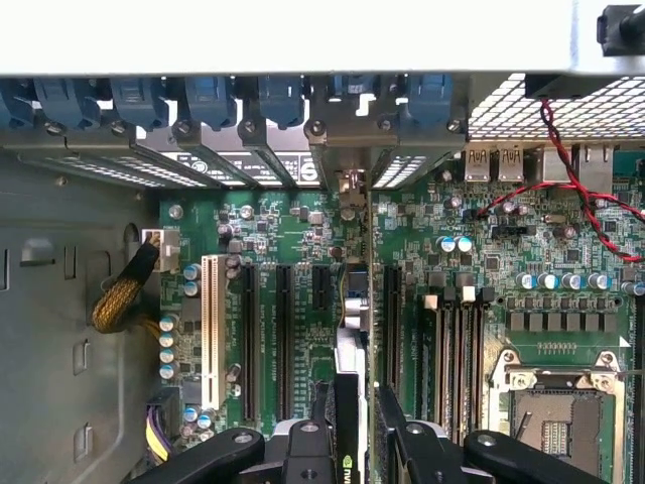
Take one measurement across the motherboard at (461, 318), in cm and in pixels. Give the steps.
True size ≈ 27.5 cm
Edges: (161, 294), (636, 332)
Size in pixels = √((636 − 161)² + (332 − 294)²) = 477 px
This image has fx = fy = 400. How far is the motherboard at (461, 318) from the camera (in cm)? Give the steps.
Depth = focal length × true size ÷ size in pixels = 400 × 27.5 ÷ 477 = 23.1 cm
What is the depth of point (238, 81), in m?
0.113
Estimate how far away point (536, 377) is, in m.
0.226
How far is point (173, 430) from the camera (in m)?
0.223
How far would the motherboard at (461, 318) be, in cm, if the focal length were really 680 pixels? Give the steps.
Depth = focal length × true size ÷ size in pixels = 680 × 27.5 ÷ 477 = 39.2 cm
